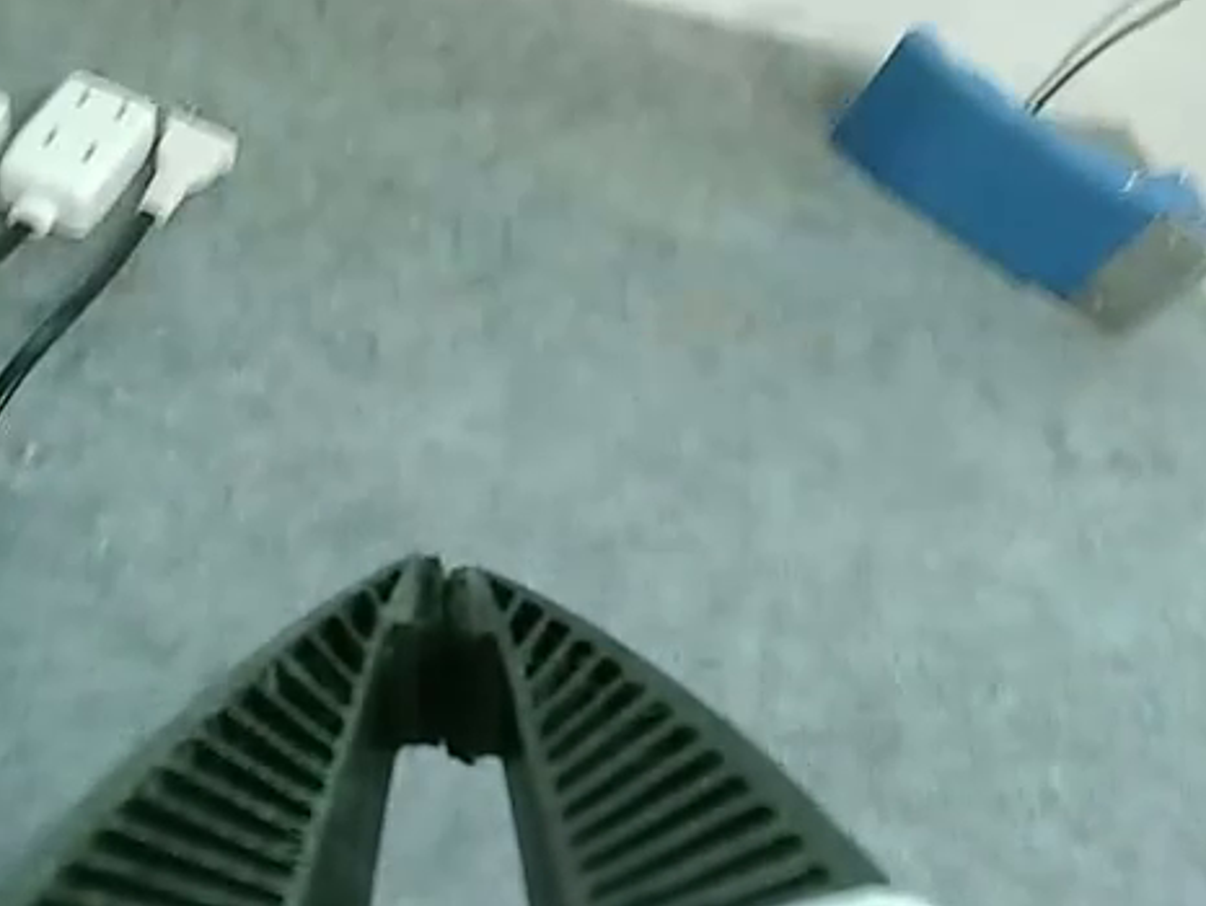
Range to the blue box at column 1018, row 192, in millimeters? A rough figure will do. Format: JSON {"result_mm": 480}
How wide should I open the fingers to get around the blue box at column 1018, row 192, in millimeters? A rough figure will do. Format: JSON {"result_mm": 60}
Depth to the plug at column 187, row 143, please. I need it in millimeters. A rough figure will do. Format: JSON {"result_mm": 367}
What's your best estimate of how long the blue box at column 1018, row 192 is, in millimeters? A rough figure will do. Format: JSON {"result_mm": 156}
